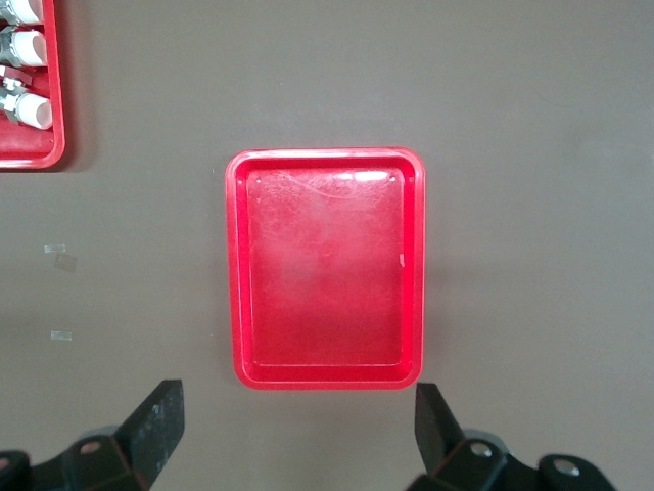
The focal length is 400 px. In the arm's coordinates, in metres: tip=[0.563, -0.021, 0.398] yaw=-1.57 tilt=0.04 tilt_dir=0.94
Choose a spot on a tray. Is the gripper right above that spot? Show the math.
Tray: at (322, 276)
Going straight down, the gripper lands at: (329, 263)
Gap right in the picture ~ -0.011 m
Gap up in the picture ~ -0.018 m
Picture right, in the arm's axes = (cos(yaw), sin(yaw)) = (cos(-1.57), sin(-1.57)) = (0.001, -1.000)
Picture up, in the arm's axes = (-sin(yaw), cos(yaw)) = (1.000, 0.001)
Move = gap right * picture right + gap up * picture up = -0.011 * (0.001, -1.000) + (-0.018) * (1.000, 0.001) = (-0.018, 0.011) m
Target = tip + move = (0.563, -0.021) + (-0.018, 0.011) = (0.545, -0.010) m
Length of the move = sqrt((-0.018)**2 + 0.011**2) = 0.021 m
Lined up (within 0.02 m)? 0.021 >= 0.02, so no
